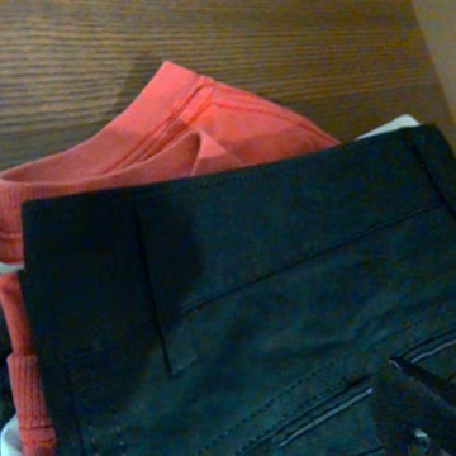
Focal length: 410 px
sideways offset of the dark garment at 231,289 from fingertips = Right by 1.7 centimeters.
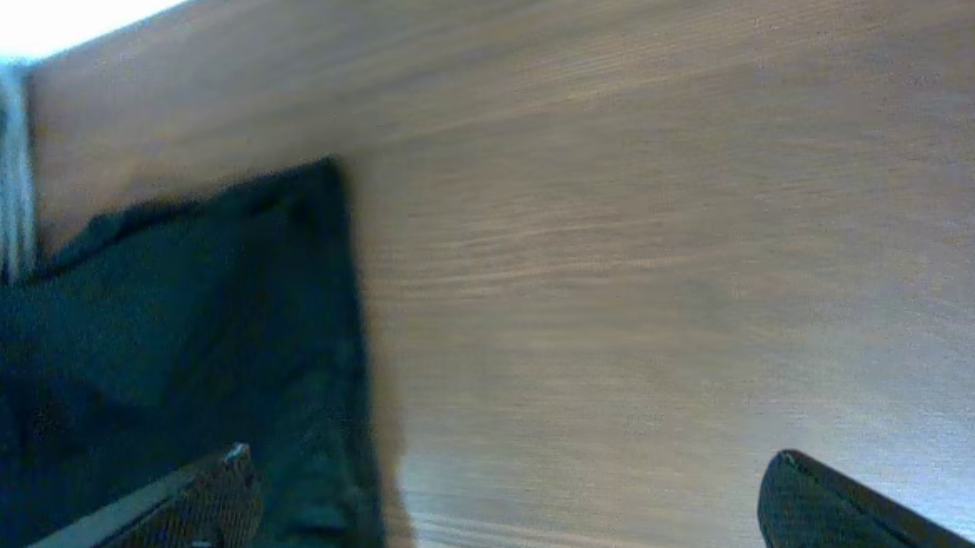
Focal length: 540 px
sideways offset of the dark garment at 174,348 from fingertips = Left by 24.6 centimeters.
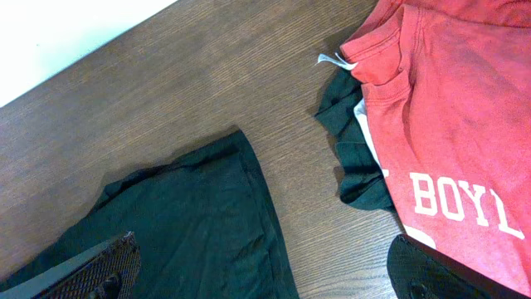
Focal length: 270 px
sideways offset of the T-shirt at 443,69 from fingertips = Right by 18.0 centimeters.
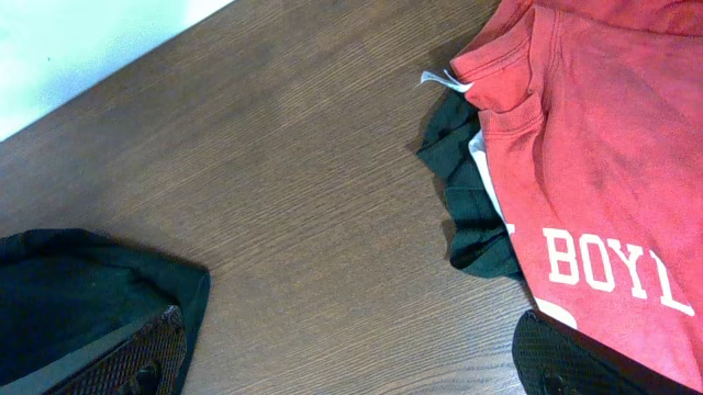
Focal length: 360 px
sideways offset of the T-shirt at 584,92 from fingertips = Right by 17.9 centimeters.
